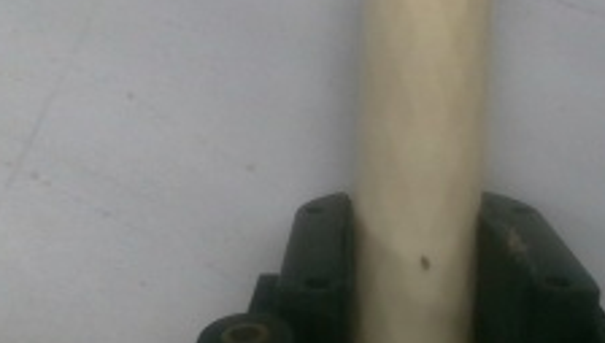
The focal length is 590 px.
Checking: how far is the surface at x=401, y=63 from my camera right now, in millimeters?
89 millimeters
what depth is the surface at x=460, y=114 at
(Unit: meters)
0.087 meters
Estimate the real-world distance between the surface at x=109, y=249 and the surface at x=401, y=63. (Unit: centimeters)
6.6 centimeters
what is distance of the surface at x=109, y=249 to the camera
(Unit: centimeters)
11.6 centimeters
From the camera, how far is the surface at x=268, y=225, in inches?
4.5 inches
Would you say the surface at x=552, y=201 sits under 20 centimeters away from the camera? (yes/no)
Yes
